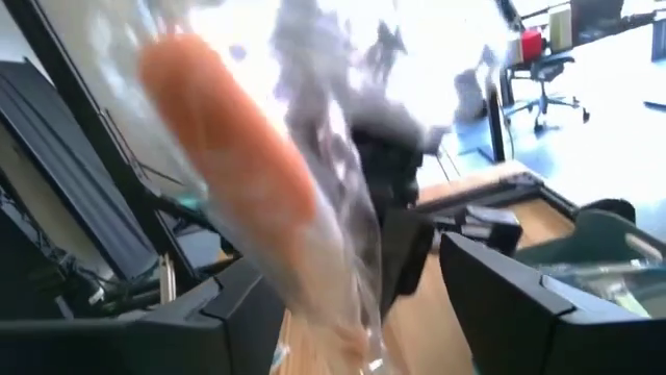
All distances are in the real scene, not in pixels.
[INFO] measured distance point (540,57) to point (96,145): 2.28 metres
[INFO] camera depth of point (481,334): 0.08 metres
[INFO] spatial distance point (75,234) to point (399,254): 2.87 metres
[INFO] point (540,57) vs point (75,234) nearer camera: point (540,57)
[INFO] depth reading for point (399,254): 0.19 metres
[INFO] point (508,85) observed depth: 3.40 metres
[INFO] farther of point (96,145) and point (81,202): point (81,202)
